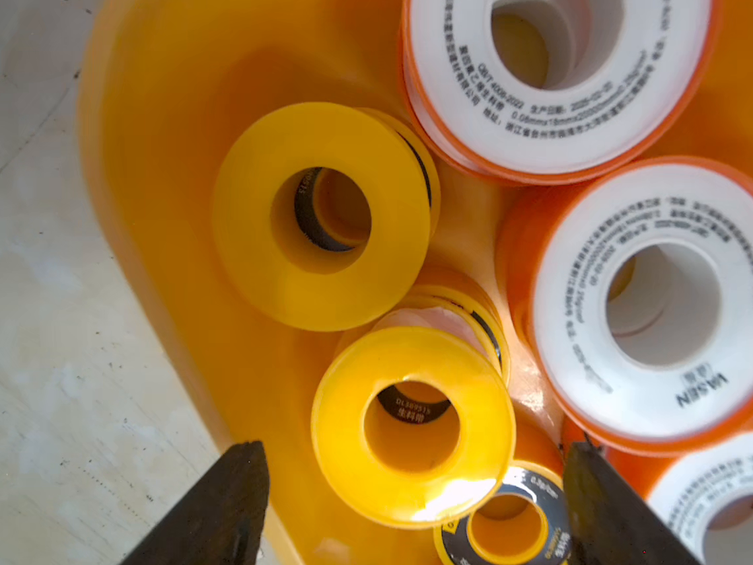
[request] sideways move needed to align with the black-faced roll at pixel (506, 525) in m?
[reply] 0.040 right
[request] What up/down adjustment of the end effector, in its own frame, centers it on the black-faced roll at pixel (506, 525) in m?
[reply] 0.083 down
[request] Looking down the gripper's axis, how far ahead of the tips is the black-faced roll at pixel (506, 525) in m?
[reply] 0.039
